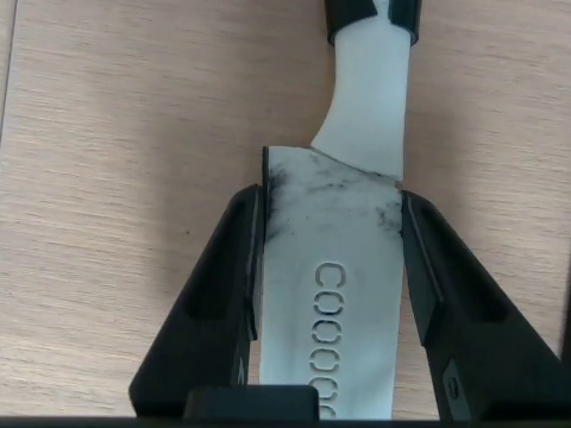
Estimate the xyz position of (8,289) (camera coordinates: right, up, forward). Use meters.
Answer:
(-0.103, -0.028, 0.150)

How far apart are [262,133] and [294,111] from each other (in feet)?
0.050

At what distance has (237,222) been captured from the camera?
0.367 feet

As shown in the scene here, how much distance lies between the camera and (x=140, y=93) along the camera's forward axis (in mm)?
150

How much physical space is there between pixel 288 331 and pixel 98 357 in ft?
0.264

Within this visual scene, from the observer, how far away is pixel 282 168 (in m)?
0.124

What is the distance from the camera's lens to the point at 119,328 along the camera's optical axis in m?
0.152

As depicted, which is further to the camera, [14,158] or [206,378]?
[14,158]

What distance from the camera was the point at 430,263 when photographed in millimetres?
99

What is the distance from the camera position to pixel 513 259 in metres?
0.153

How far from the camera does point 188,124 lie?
0.151 meters

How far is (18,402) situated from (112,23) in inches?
5.81

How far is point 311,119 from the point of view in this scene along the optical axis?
0.151 meters

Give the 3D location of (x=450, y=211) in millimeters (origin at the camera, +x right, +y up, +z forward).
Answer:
(65, 1, 152)

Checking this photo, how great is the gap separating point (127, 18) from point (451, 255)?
0.142m

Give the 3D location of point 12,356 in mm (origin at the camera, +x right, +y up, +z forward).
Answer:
(-102, -53, 151)

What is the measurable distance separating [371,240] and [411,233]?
13 mm

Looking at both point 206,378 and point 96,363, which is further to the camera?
point 96,363

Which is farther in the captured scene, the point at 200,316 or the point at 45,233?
the point at 45,233

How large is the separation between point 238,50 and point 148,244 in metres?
0.082

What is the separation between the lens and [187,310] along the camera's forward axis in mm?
86
